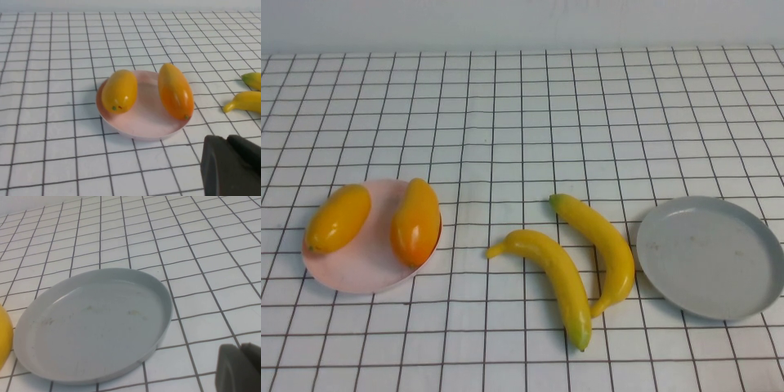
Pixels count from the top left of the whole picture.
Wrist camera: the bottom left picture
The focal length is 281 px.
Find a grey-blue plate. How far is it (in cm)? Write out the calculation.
Location: (96, 324)
Opposite edges: (15, 353), (172, 301)
Size in the image = sqrt((172 - 15)**2 + (353 - 301)**2) = 165 px
Physical size ~ 18.6 cm
Depth = focal length * physical size / size in the image = 281 * 18.6 / 165 = 31.7 cm
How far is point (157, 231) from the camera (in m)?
0.508
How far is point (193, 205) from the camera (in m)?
0.566
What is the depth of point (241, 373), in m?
0.090
